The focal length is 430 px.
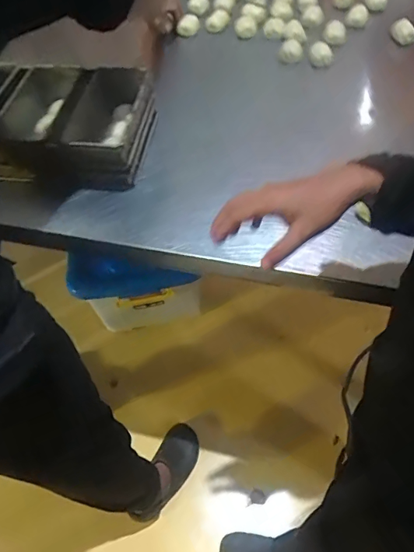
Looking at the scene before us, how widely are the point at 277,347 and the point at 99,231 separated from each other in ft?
2.959

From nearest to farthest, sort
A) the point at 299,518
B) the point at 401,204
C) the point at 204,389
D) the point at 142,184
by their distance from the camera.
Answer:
the point at 401,204, the point at 142,184, the point at 299,518, the point at 204,389

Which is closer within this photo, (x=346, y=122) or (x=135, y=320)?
(x=346, y=122)

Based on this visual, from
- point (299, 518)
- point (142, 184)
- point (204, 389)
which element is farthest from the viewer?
point (204, 389)

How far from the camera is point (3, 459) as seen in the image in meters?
0.660

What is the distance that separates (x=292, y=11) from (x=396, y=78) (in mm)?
382

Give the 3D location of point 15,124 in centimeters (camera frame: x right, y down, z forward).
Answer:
(-31.8, -25.3, 72.4)

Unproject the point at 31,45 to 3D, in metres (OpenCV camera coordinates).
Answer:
(-0.326, -0.429, 0.809)

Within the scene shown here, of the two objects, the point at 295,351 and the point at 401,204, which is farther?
the point at 295,351

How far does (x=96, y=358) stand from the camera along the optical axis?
1545mm

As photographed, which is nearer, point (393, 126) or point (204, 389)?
point (393, 126)

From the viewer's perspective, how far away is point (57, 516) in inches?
47.81

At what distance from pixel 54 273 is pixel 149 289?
58.8 centimetres

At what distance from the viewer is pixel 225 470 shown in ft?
4.168

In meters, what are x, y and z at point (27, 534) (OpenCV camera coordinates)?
(-0.488, 0.703, 1.182)

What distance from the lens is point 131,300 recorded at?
1.305 meters

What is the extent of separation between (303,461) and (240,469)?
0.186 metres

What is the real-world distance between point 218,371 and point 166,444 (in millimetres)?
277

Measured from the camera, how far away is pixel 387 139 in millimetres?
1250

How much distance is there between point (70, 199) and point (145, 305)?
2.214 ft

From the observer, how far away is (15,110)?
2.406ft

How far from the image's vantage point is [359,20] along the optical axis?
956 millimetres

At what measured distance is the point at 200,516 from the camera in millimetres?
1194
